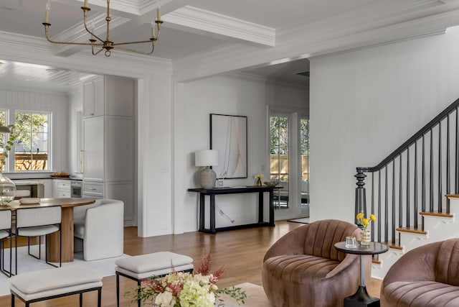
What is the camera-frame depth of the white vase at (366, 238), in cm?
363.1
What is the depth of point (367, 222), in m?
3.635
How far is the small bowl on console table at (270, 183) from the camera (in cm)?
878.1
